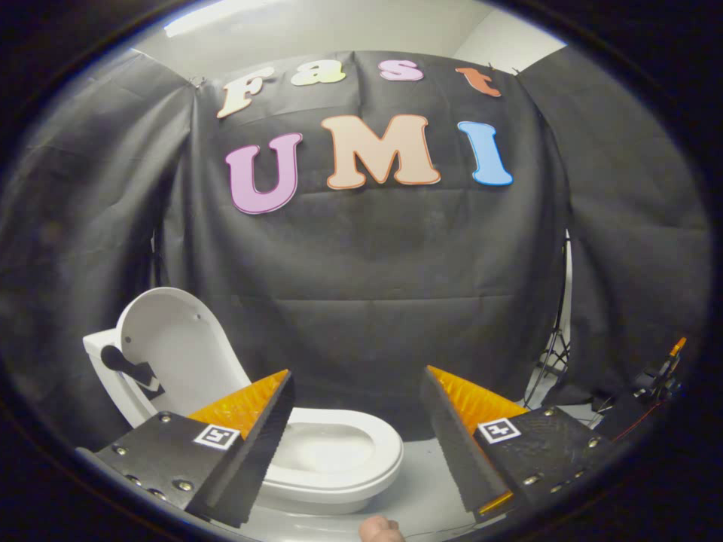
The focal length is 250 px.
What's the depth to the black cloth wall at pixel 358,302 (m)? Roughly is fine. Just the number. 0.76
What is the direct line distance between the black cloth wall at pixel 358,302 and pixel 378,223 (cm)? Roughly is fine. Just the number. 28
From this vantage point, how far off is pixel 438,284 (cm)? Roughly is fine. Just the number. 73
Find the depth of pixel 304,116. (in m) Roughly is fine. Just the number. 0.75
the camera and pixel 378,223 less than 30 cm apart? No
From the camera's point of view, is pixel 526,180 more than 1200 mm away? No
